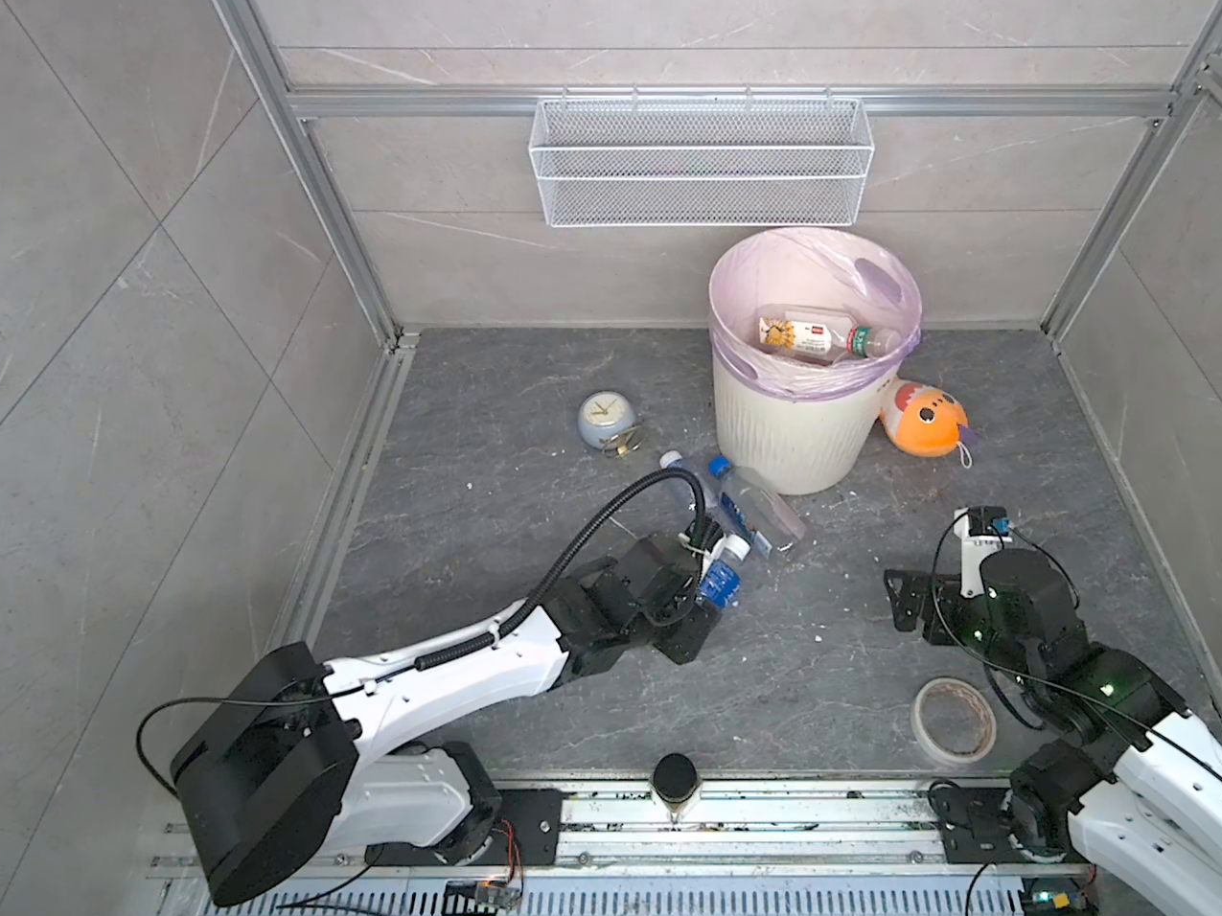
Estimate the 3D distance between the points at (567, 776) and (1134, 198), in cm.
110.0
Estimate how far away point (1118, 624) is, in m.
0.899
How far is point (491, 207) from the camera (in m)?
1.072
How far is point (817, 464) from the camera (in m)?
0.944
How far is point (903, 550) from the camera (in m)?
0.967
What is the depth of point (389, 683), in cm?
46.9
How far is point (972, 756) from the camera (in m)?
0.781
